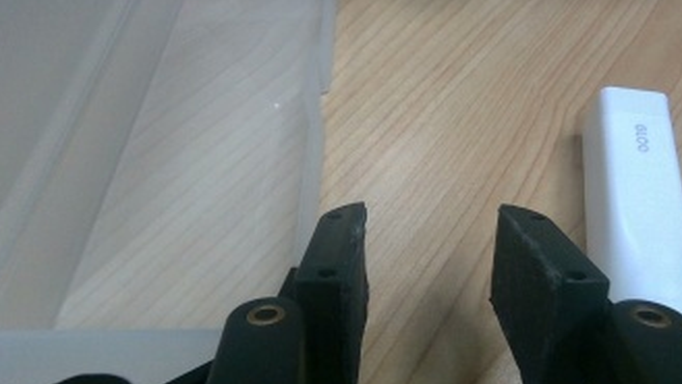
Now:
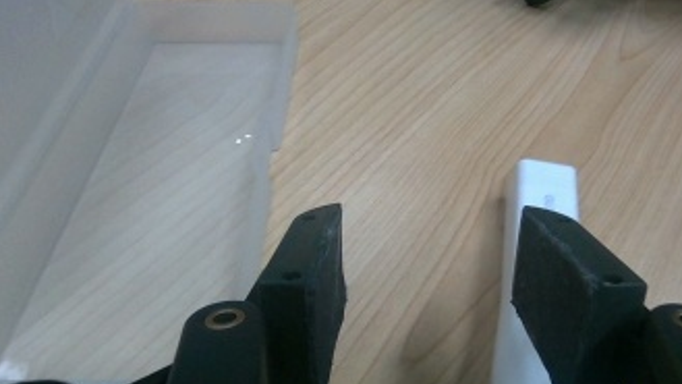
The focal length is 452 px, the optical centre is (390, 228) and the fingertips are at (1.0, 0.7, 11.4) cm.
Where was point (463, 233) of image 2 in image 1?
[536, 173]
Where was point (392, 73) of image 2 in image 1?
[444, 7]
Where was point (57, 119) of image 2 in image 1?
[95, 66]
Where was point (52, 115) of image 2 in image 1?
[90, 61]
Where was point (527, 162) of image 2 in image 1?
[611, 90]
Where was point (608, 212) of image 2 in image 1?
out of view
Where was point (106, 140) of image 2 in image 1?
[146, 89]
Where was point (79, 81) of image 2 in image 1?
[115, 27]
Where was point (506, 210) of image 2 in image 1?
[584, 148]
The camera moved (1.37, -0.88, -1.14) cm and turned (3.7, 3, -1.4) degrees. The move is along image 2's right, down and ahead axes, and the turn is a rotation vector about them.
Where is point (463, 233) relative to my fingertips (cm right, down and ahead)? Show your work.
In image 1: (536, 173)
Lens distortion: small
With the camera's turn undone = (536, 173) rotated by (-3.7, -3, 1.4) degrees = (510, 206)
Disparity in x = 510 - 463 = 47 px
Pixels from centre = 510 - 390 = 120 px
Depth = (focal length * move right - pixels from centre * move ahead) / disparity = (452 * 1.37 - 120 * (-1.14)) / 47 = (619.24 - (-136.8)) / 47 = 756.04 / 47 = 16.1 cm
Right of the camera = (x - centre x) * depth / focal length = (463 - 390) * 16.1 / 452 = 2.6 cm
Down from the camera = (y - centre y) * depth / focal length = (233 - 228) * 16.1 / 452 = 0.2 cm
Offset = (right, down, depth) - fingertips = (2.6, 0.2, 16.1) - (1.0, 0.7, 11.4) = (1.6, -0.5, 4.7) cm
Is that point where the fingertips would close? no
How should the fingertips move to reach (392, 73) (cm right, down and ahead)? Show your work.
In image 1: (444, 7)
Lens distortion: small
With the camera's turn undone = (444, 7) rotated by (-3.7, -3, 1.4) degrees = (424, 44)
Disparity in x = 424 - 392 = 32 px
Pixels from centre = 424 - 390 = 34 px
Depth = (focal length * move right - pixels from centre * move ahead) / disparity = (452 * 1.37 - 34 * (-1.14)) / 32 = (619.24 - (-38.76)) / 32 = 658 / 32 = 20.6 cm
Right of the camera = (x - centre x) * depth / focal length = (392 - 390) * 20.6 / 452 = 0.1 cm
Down from the camera = (y - centre y) * depth / focal length = (73 - 228) * 20.6 / 452 = -7.1 cm
Offset = (right, down, depth) - fingertips = (0.1, -7.1, 20.6) - (1.0, 0.7, 11.4) = (-0.9, -7.8, 9.2) cm
Is that point where the fingertips would close? no
